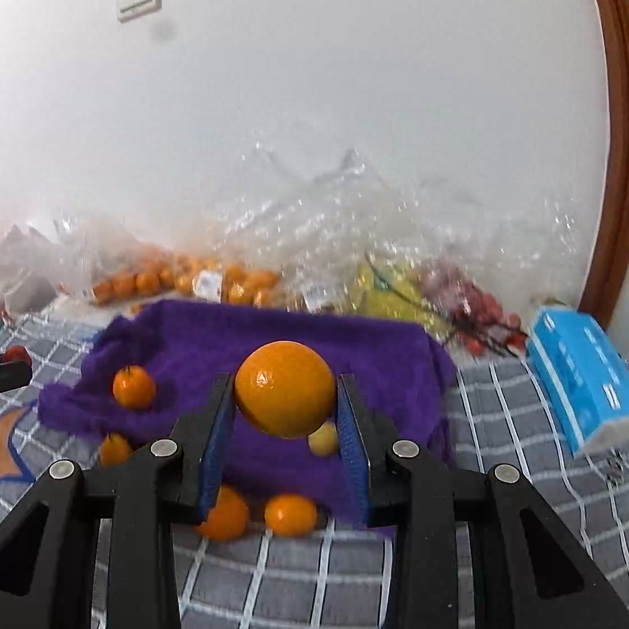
- Suppose two copies of the towel at (183, 343) slid sideways at the same speed in opposite directions. Which way, right or left, is the one that exits the photo first going?
= left
- With columns numbered from the right edge, is the column shift that would bring the towel at (183, 343) to the centre positive or negative?
= negative
